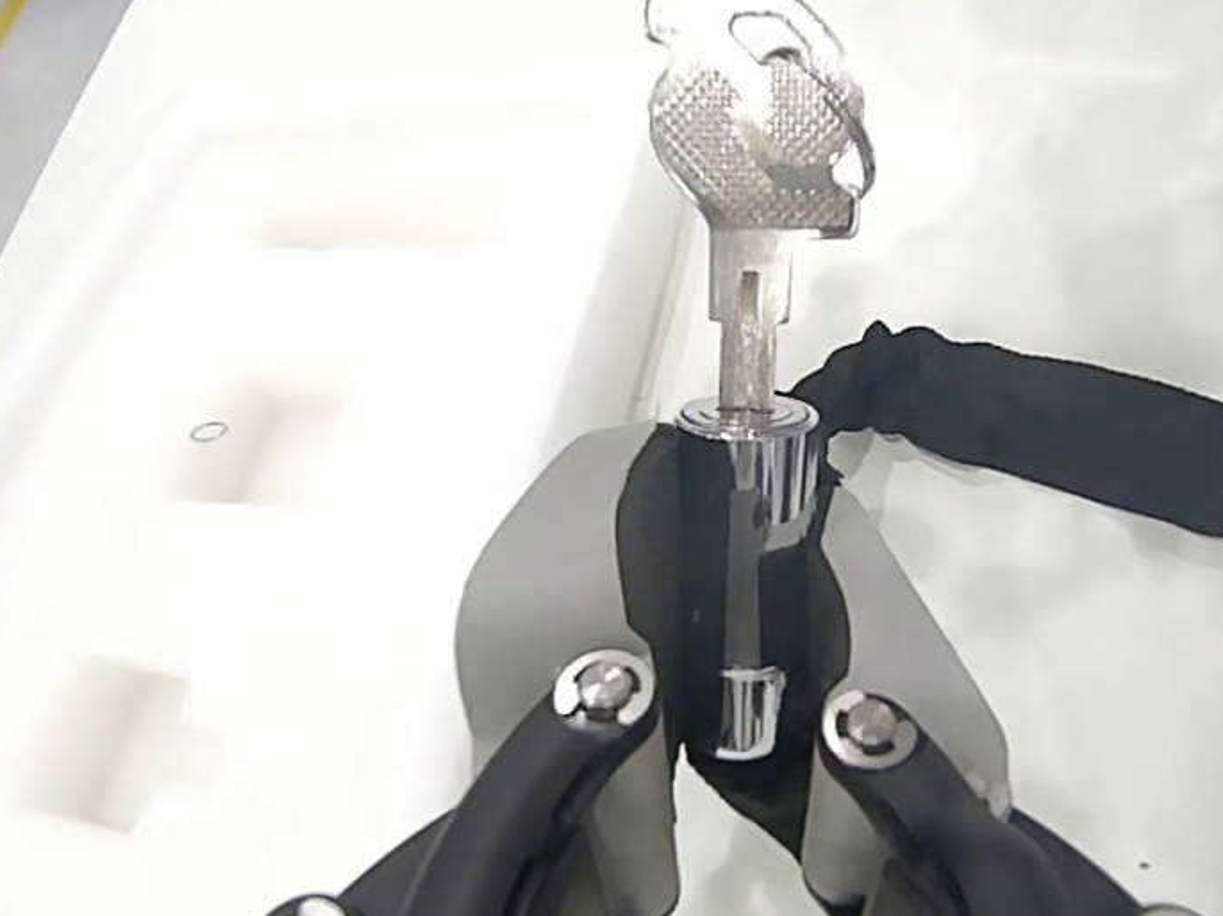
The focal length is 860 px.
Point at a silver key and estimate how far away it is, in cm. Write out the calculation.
Location: (756, 111)
Edge pixels: (694, 202), (872, 173)
Apparent size = √((872 - 694)² + (202 - 173)²) = 180 px
Actual size ≈ 2.0 cm
Depth = focal length · actual size / apparent size = 860 · 2.0 / 180 = 9.6 cm
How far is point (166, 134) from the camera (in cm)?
31.8
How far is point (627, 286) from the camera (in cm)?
26.4
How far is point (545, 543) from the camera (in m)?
0.096
